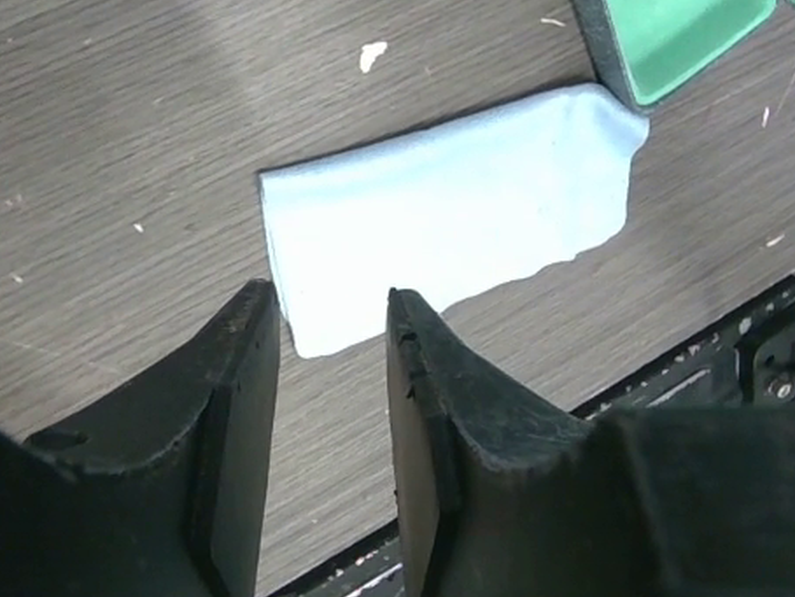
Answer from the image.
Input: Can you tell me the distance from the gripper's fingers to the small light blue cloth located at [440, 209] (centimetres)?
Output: 11.1
